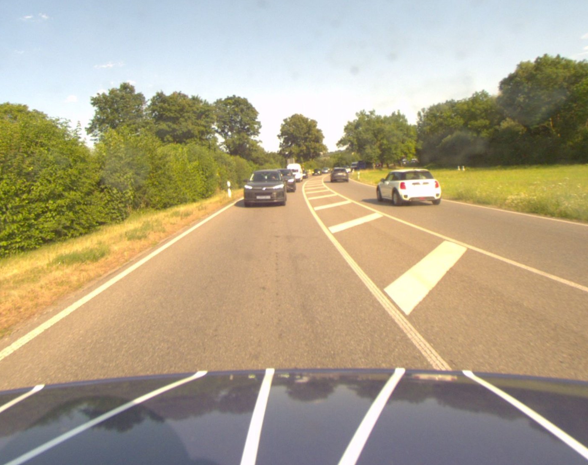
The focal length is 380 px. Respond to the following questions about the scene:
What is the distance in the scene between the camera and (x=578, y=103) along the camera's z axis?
183 ft

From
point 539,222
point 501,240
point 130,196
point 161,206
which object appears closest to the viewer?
point 501,240

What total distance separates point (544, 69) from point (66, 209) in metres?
79.9

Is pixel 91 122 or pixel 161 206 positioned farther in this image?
pixel 91 122

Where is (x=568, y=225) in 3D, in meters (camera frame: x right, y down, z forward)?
(7.09, -0.25, 10.56)

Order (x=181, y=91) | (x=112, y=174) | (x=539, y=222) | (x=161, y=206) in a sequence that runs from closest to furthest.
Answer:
(x=539, y=222), (x=112, y=174), (x=161, y=206), (x=181, y=91)

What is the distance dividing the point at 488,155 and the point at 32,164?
8343 centimetres

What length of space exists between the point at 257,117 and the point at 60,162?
6604 centimetres

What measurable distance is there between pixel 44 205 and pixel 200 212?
273 inches

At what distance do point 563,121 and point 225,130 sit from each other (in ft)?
183

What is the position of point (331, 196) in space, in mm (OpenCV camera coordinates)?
(2114, -2270, 23248)

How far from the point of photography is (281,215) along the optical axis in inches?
572

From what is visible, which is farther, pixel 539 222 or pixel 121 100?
pixel 121 100

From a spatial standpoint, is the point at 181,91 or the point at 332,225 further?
the point at 181,91

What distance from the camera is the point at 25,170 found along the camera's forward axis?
8107 millimetres

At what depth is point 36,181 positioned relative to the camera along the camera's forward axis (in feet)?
27.4

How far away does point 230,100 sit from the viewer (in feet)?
238

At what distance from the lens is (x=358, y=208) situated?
1590cm

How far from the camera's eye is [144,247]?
28.3 ft

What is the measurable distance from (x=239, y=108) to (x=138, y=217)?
6053 centimetres

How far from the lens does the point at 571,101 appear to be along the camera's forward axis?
183ft

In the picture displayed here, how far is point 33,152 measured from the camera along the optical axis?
8.67 m

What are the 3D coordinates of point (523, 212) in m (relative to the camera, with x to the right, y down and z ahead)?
(7.39, -0.74, 13.05)
